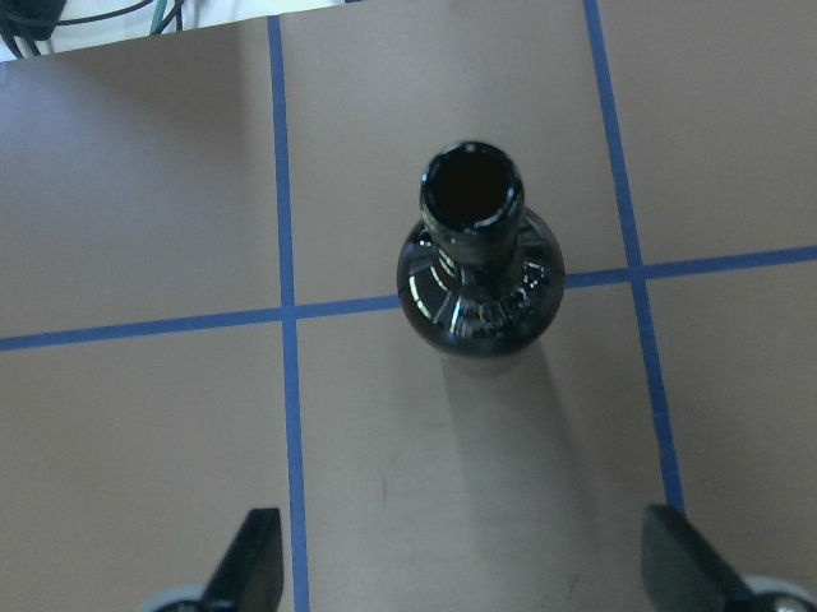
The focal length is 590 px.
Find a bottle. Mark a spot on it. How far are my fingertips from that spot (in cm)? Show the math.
Where the fingertips would meet: pixel (457, 519), depth ≈ 16.0 cm
Bottle: pixel (480, 268), depth ≈ 19.6 cm
Forward = object depth − fingertip depth = 19.6 − 16.0 = 3.6 cm
Right of the fingertips ≈ 1.0 cm
Down from the fingertips ≈ -7.1 cm
Straight-line distance = √(forward² + right² + down²) = √(3.6² + 1.0² + (-7.1)²) = 8.0 cm
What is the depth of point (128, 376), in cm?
42.0
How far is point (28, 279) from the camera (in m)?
0.44
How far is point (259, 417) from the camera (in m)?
0.40
